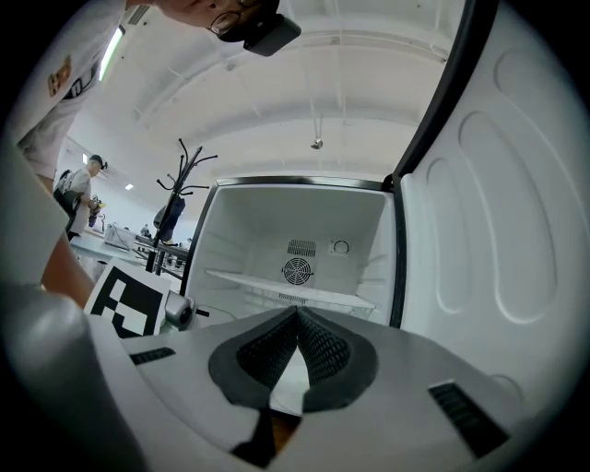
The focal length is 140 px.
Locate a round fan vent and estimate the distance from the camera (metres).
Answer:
(297, 270), 0.441 metres

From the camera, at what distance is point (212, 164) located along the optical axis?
377.9cm

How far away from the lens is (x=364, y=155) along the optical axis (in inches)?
112.10

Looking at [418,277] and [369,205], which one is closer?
[418,277]

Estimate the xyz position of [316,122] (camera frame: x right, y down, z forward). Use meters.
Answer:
(0.437, -2.250, 2.310)

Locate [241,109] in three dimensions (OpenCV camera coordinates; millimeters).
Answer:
(-1106, -2643, 2226)

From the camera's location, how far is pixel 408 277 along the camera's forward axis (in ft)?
0.47

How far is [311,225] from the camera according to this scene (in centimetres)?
40.3

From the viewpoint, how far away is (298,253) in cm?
45.7

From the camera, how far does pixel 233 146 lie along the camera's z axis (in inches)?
124.02

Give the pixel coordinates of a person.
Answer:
(84,189)

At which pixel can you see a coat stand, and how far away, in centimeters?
(186,170), 92.9 centimeters

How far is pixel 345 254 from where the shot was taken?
42.1 cm

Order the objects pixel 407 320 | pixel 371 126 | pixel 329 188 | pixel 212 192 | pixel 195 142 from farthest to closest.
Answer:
pixel 195 142 > pixel 371 126 > pixel 212 192 > pixel 329 188 > pixel 407 320

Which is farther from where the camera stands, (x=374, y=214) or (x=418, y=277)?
(x=374, y=214)

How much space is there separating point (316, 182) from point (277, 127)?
10.706ft

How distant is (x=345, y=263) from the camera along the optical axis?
41.4 centimetres

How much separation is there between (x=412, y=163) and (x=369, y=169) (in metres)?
3.85

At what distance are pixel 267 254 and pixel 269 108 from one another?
3.17 meters

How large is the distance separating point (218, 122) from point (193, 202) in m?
3.09

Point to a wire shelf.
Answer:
(287, 290)

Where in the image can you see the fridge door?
(498, 231)
